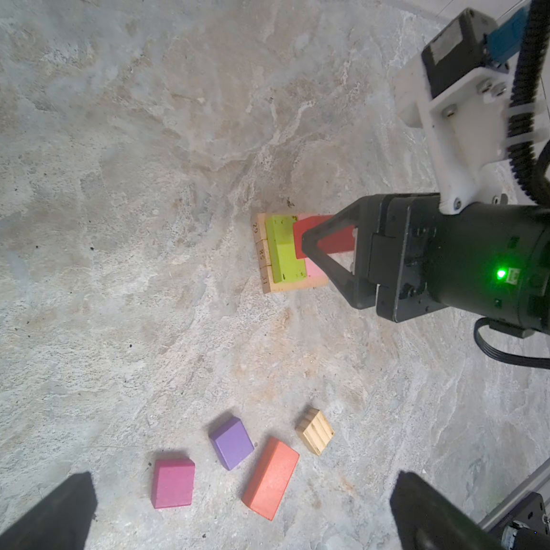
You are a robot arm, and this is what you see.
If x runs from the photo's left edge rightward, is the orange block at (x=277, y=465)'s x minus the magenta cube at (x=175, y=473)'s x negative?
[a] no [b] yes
a

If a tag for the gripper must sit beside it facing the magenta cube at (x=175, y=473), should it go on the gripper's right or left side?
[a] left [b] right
a

